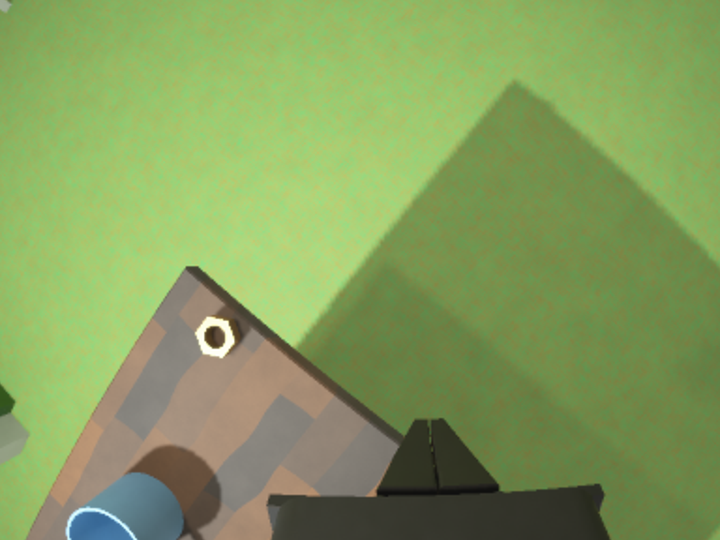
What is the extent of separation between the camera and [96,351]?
1473mm

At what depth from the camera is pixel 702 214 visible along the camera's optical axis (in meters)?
1.27

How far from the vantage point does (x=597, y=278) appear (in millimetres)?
1310

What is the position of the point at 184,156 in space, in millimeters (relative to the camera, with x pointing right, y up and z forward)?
(-509, 329, 1427)

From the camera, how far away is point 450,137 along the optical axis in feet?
4.42

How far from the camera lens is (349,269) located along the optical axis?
4.533 ft

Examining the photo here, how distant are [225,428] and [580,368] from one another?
1140mm

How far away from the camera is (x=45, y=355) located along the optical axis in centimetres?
149.7

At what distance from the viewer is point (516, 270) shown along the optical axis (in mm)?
1334

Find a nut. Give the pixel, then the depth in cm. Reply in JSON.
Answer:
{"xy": [209, 340], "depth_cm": 44.2}

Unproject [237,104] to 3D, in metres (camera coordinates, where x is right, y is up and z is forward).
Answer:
(-0.353, 0.473, 1.407)

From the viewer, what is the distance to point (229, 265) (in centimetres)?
141.8
